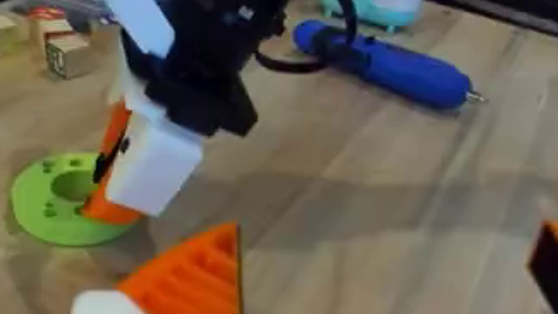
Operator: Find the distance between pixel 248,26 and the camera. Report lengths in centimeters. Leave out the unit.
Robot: 31.7
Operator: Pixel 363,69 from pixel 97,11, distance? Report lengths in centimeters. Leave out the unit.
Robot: 28.9
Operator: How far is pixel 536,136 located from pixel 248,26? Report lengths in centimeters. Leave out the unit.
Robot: 42.5
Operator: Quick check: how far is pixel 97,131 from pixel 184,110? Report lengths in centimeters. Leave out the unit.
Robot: 23.3
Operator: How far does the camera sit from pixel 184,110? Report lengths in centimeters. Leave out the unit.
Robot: 32.0
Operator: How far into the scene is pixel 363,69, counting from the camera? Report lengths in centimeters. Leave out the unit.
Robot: 68.1
